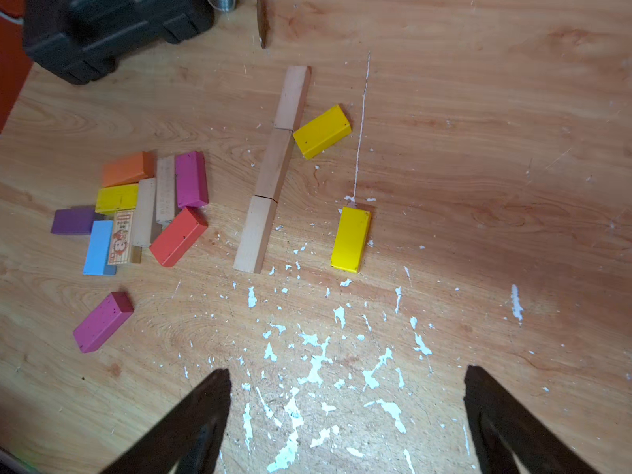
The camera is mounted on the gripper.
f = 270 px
Is the width of the lone magenta block at pixel (103, 322) above 1.7 inches?
no
